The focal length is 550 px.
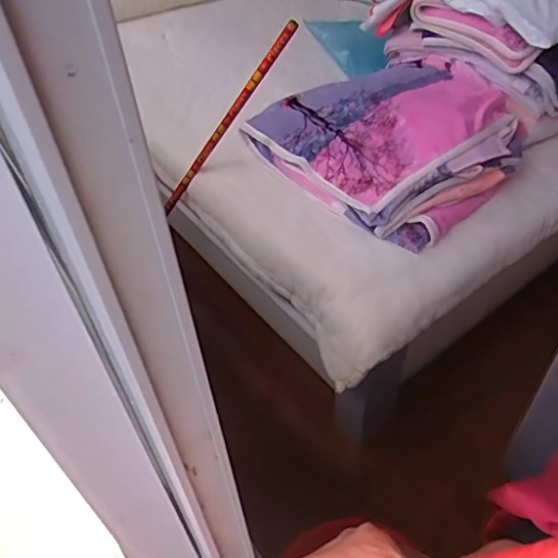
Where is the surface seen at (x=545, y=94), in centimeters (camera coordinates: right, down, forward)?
(68.0, -47.2, 132.2)

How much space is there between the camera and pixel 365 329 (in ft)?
3.517

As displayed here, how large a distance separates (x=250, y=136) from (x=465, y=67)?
0.594 meters

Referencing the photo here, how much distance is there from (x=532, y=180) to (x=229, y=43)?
1104 mm

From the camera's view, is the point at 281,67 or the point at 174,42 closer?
the point at 281,67

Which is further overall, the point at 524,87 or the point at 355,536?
the point at 524,87

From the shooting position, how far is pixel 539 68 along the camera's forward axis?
1261 millimetres

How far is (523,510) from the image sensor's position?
29.8 centimetres

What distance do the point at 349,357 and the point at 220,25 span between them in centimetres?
130.4

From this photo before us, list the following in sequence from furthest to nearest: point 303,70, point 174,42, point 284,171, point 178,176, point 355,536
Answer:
point 174,42 > point 303,70 > point 178,176 > point 284,171 > point 355,536

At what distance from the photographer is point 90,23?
1885mm

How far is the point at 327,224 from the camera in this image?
1208mm

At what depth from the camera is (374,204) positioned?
115.1 centimetres

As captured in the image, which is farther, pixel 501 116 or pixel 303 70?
pixel 303 70

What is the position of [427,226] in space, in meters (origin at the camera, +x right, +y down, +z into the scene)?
(0.322, -0.115, 1.154)

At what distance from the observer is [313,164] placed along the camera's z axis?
4.129 feet

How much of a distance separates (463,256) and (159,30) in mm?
1270

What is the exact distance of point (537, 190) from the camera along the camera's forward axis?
1323mm

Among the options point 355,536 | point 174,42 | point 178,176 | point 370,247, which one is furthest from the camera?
point 174,42

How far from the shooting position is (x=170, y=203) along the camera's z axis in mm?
1426

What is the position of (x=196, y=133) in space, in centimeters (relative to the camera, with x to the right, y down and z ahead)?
(-21.6, -39.0, 147.8)

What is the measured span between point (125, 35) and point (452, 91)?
1141 mm

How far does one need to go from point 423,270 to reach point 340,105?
457 millimetres
